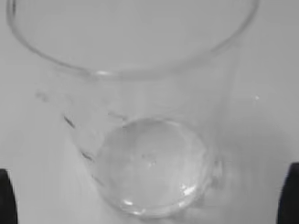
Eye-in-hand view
(1) Report the depth value at the spot at pixel [105, 13]. (in centimeters) Round it. Reply in plain English.
Solution: The estimated depth of the spot at pixel [105, 13] from the camera is 18cm.
(2) What distance separates the spot at pixel [88, 177] from the camera in centimeters? Round it. Reply in plain English.
Solution: The photo places the spot at pixel [88, 177] at a depth of 20cm.
(3) how about the spot at pixel [149, 204], is it farther than 8cm from the camera
True or false?
Solution: true
(4) How far off is the spot at pixel [117, 24] from whoever took this picture in centimeters? Round it. Reply in plain English.
Solution: The spot at pixel [117, 24] sits 19cm from the camera.
(5) Is the spot at pixel [116, 174] less than 9cm from the camera? True or false?
Solution: false
